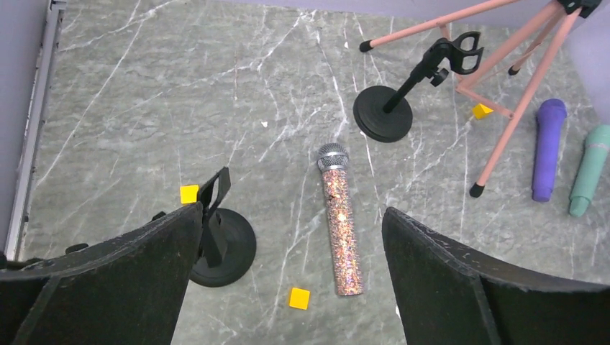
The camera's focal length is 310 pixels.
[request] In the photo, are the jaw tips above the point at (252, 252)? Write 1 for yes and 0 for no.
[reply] 1
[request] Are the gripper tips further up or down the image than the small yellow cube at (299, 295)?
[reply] up
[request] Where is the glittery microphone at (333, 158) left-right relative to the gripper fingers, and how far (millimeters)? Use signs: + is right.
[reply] 49
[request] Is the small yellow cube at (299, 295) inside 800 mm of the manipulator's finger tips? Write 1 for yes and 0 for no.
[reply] 1
